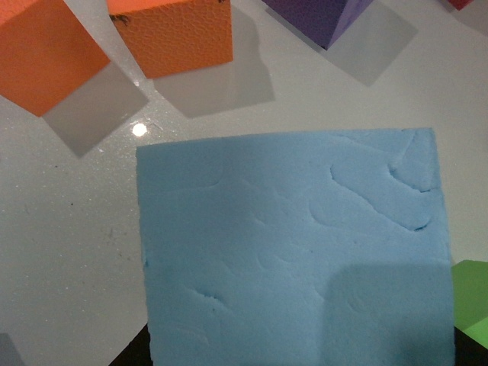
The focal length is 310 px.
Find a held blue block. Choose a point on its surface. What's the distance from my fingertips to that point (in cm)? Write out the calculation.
Where the fingertips would meet: at (270, 251), depth: about 10.2 cm
Held blue block: at (297, 252), depth: about 6.2 cm
Forward = object depth - fingertip depth = 6.2 - 10.2 = -4.0 cm
Right of the fingertips: about 0.2 cm
Down from the fingertips: about -0.8 cm
Total distance = sqrt(forward^2 + right^2 + down^2) = sqrt((-4.0)^2 + 0.2^2 + (-0.8)^2) = 4.1 cm
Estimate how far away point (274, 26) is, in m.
0.213
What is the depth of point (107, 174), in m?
0.195
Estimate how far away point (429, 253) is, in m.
0.063
